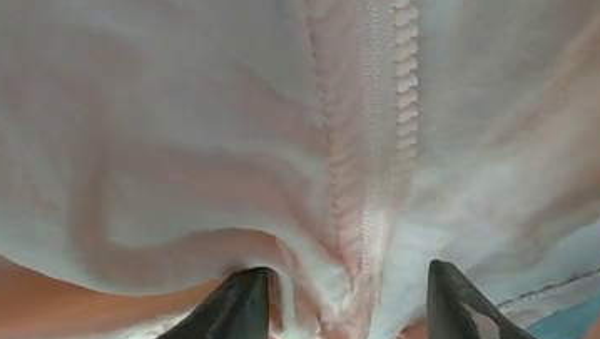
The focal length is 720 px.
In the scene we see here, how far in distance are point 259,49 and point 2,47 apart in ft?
0.113

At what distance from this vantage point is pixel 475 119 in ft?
0.468

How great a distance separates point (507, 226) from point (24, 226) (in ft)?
0.398

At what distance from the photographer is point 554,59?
14.0 centimetres

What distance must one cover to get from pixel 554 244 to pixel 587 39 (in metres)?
0.090

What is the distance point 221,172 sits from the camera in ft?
0.409

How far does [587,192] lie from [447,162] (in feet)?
0.205

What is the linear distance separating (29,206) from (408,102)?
6.4 centimetres

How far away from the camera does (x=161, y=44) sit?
0.103 meters

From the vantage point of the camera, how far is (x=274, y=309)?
166 mm

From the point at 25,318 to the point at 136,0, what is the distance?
0.073 metres

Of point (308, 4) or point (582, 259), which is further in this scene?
point (582, 259)

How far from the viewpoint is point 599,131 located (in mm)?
165

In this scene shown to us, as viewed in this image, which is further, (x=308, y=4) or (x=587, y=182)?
(x=587, y=182)

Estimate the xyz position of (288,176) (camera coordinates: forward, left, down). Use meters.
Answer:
(0.131, 0.002, 0.001)

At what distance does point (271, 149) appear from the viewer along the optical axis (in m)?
0.124

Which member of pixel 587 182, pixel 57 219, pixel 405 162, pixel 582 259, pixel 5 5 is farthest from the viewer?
pixel 582 259

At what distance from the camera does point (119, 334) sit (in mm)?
147

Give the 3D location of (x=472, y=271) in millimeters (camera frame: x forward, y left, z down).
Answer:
(203, -49, 29)

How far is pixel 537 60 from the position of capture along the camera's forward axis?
137mm

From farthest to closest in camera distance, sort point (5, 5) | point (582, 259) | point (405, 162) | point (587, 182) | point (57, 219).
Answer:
1. point (582, 259)
2. point (587, 182)
3. point (405, 162)
4. point (57, 219)
5. point (5, 5)

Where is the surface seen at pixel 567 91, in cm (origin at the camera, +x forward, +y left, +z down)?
(14.9, -5.7, -1.7)
